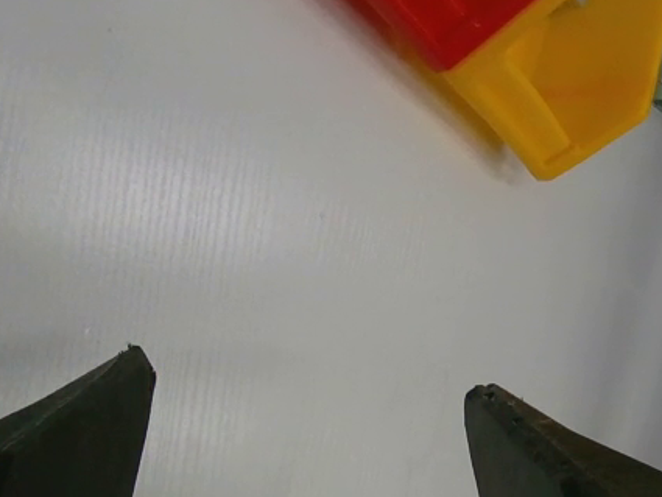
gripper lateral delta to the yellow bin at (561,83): Right 150 millimetres
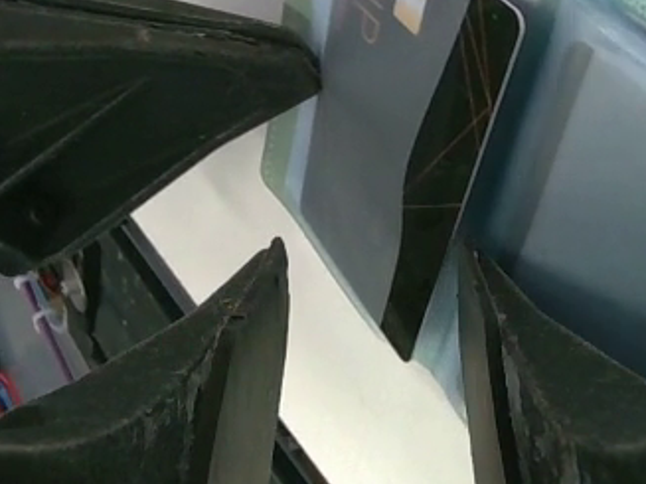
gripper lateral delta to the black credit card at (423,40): Right 10 millimetres
